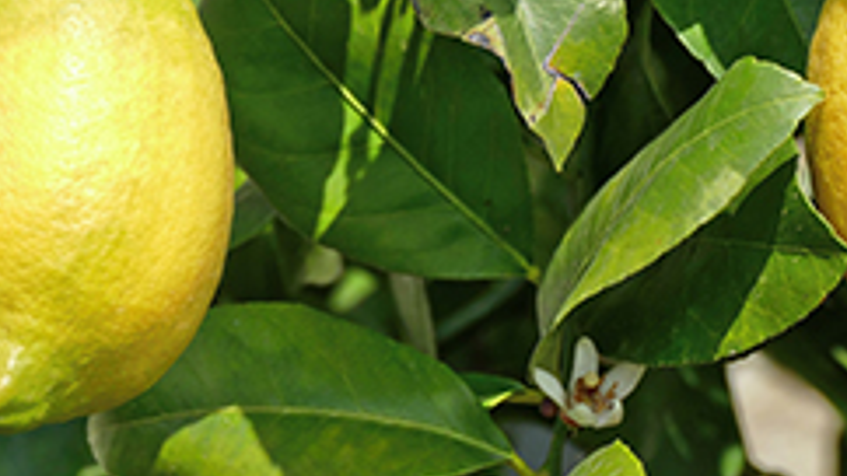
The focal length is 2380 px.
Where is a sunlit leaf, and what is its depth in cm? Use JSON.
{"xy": [295, 418], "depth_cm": 46.3}
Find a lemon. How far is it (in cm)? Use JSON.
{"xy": [68, 152], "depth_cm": 39.0}
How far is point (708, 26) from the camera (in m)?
0.457
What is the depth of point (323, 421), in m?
0.463
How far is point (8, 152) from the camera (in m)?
0.391
